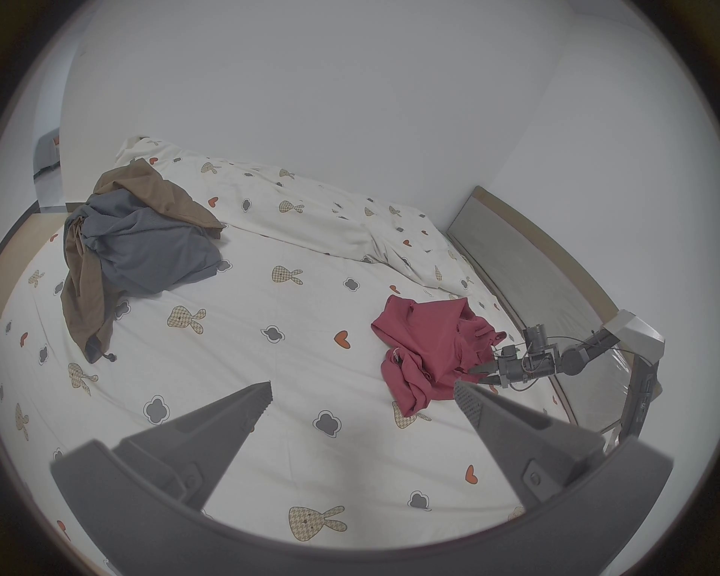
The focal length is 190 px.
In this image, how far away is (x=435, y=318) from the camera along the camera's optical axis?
0.454 metres

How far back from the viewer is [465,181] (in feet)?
3.573

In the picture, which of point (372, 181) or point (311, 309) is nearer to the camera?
point (311, 309)

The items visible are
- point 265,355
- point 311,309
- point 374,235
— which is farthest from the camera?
point 374,235

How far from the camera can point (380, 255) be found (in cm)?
66.0

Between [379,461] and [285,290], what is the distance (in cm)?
39.8

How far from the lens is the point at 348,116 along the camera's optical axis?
740mm

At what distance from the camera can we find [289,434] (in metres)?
0.246

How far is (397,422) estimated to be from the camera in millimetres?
318

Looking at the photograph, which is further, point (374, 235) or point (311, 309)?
point (374, 235)

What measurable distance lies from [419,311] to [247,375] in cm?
41.3

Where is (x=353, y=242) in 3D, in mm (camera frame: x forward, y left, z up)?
(632, 18, 154)

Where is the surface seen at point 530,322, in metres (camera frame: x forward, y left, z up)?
(0.740, -0.818, -0.161)

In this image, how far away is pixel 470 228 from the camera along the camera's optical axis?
1151 mm

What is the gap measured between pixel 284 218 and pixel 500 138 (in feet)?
4.600

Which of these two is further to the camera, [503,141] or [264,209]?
[503,141]

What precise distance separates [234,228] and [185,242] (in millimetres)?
241

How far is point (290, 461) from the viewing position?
0.711 feet

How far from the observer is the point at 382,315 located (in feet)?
1.484

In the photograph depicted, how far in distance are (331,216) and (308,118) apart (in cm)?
58.8

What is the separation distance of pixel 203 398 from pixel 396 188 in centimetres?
121.3

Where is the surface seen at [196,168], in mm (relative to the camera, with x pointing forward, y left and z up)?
(555, 651, 482)

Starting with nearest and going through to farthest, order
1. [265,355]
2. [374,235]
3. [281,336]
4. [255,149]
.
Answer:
[265,355] < [281,336] < [374,235] < [255,149]
